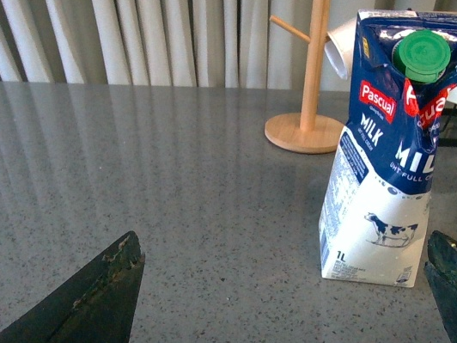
Compared with panning right, does panning the camera left carry less or more chance of the cup blocking the middle of the view?
less
With pixel columns counted from the left edge, is the cup's column minus the centre column negative or positive?
positive
Which side of centre, left or right, is the only one the green cap near 422,55 is absent from?
left
If a function returns true when its first argument is farther from the camera, does `check(the cup, the green cap near 422,55)` return true?
yes
